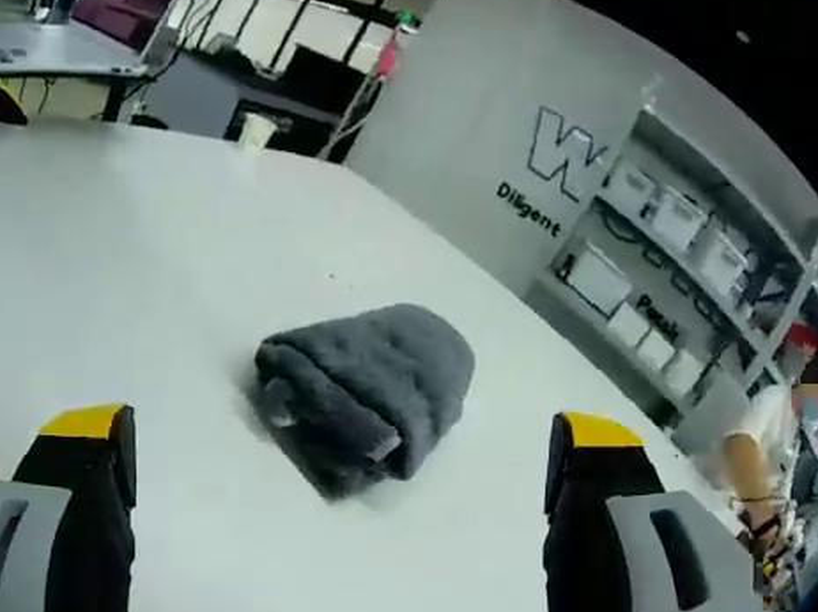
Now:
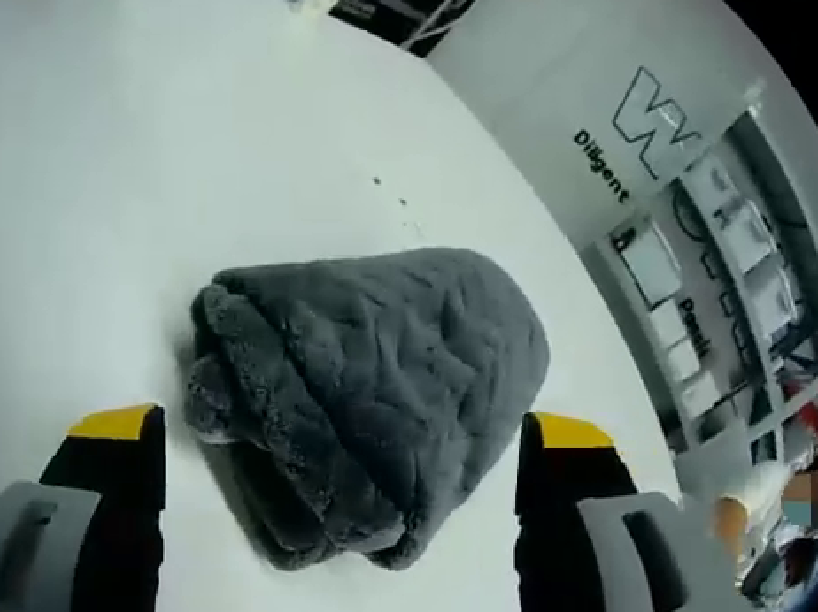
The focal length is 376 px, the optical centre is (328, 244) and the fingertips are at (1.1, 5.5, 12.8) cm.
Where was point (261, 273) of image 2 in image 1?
[290, 334]
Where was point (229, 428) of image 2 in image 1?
[293, 414]
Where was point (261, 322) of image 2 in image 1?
[299, 354]
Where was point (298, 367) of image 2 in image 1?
[325, 370]
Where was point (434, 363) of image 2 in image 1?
[391, 359]
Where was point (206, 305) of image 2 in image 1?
[266, 354]
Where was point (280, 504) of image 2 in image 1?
[328, 446]
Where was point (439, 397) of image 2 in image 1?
[400, 376]
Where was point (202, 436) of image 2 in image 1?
[278, 423]
